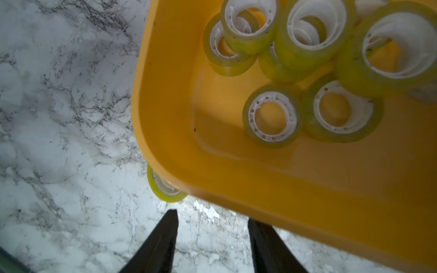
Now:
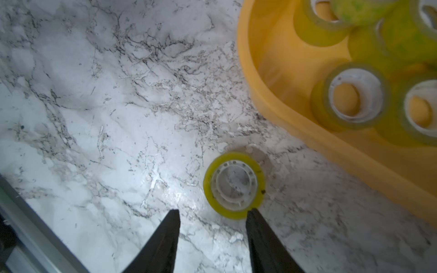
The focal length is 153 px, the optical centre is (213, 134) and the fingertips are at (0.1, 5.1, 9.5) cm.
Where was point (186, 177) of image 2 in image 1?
[158, 216]
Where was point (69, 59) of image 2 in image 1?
[41, 140]
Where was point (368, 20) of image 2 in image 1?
[259, 48]
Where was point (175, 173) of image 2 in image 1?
[148, 215]
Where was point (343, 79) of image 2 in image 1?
[261, 101]
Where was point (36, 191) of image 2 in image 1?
[43, 263]
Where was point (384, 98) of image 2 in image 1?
[295, 111]
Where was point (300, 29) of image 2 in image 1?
[214, 67]
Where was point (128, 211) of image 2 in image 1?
[120, 259]
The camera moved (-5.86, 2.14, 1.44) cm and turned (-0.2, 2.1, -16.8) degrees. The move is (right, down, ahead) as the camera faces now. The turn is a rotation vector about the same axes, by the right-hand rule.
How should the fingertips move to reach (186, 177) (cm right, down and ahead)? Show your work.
Same point in image 1: (158, 216)
Lens distortion: small
Without the rotation = (158, 216) rotated by (0.2, -2.1, 16.8) degrees = (130, 196)
Parallax in x = 130 − 186 = -56 px
Pixels from centre = 130 − 213 = -83 px
Depth = (focal length × move right − pixels from centre × move ahead) ÷ parallax = (153 × (-5.86) − (-83) × 1.44) ÷ (-56) = (-896.58 − (-119.52)) ÷ (-56) = -777.06 ÷ (-56) = 13.9 cm
Right of the camera ≈ -2.5 cm
Down from the camera ≈ 3.7 cm
Offset = (right, down, depth) − fingertips = (-2.5, 3.7, 13.9) − (0.1, 5.1, 9.5) = (-2.6, -1.4, 4.4) cm
Between the fingers? no
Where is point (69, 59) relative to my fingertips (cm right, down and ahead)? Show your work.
Same point in image 1: (41, 140)
Lens distortion: small
Without the rotation = (41, 140) rotated by (0.2, -2.1, 16.8) degrees = (34, 87)
Parallax in x = 34 − 69 = -35 px
Pixels from centre = 34 − 213 = -179 px
Depth = (focal length × move right − pixels from centre × move ahead) ÷ parallax = (153 × (-5.86) − (-179) × 1.44) ÷ (-35) = (-896.58 − (-257.76)) ÷ (-35) = -638.82 ÷ (-35) = 18.3 cm
Right of the camera ≈ -17.3 cm
Down from the camera ≈ -8.3 cm
Offset = (right, down, depth) − fingertips = (-17.3, -8.3, 18.3) − (0.1, 5.1, 9.5) = (-17.4, -13.4, 8.8) cm
Between the fingers? no
